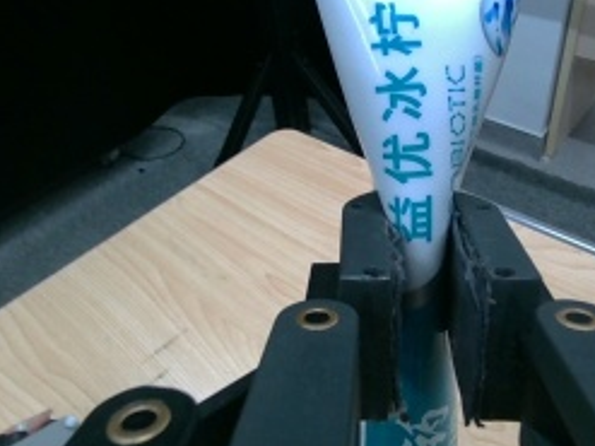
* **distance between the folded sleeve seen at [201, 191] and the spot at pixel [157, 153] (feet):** not in view
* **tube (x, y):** [427, 155]
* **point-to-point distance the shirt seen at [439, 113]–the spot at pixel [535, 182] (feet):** shirt not visible
